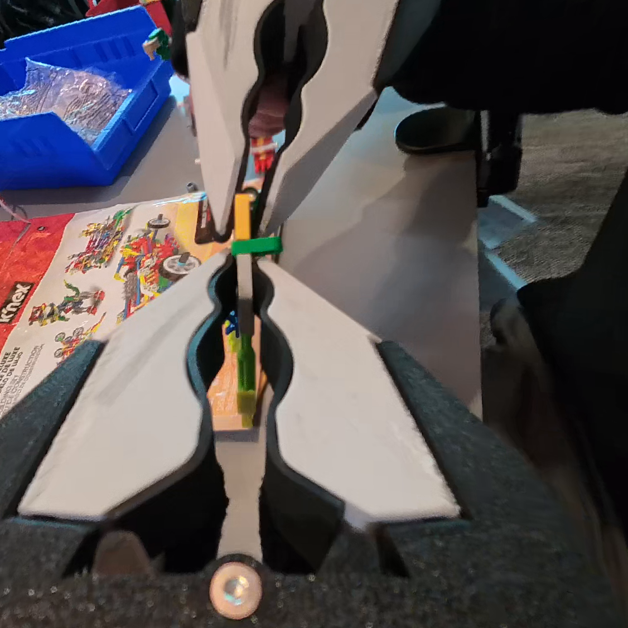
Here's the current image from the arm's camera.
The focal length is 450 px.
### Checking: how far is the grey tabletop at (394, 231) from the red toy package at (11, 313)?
about 35.1 cm

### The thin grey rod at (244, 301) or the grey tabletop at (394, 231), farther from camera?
the grey tabletop

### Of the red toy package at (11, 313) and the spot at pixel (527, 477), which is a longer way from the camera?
the red toy package at (11, 313)

